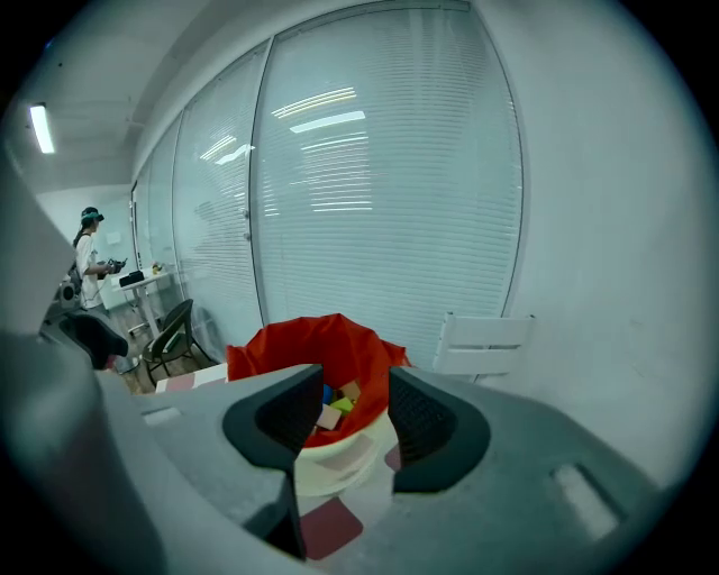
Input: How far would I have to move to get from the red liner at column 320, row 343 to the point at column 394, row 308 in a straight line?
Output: Around 42.5 centimeters.
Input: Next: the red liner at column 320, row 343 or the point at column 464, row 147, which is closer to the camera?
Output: That would be the red liner at column 320, row 343.
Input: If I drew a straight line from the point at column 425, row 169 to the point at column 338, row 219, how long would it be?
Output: It's about 34.0 centimeters.
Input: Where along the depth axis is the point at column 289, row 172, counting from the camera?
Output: Roughly 59.4 centimeters from the viewpoint.
